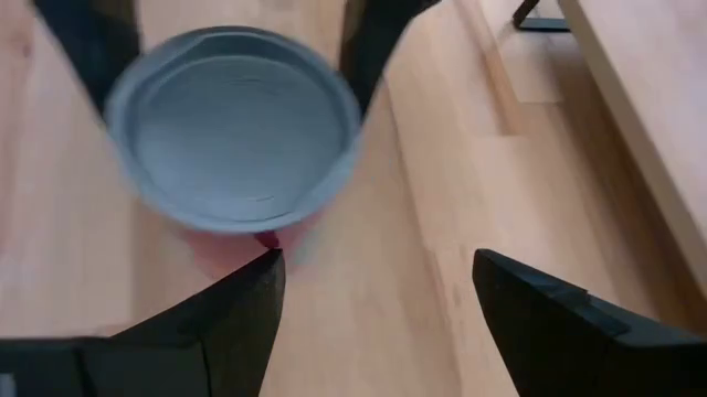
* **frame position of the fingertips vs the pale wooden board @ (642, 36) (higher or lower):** lower
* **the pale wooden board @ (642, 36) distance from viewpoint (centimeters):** 22
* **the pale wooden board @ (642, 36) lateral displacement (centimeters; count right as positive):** 17
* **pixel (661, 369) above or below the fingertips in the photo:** below
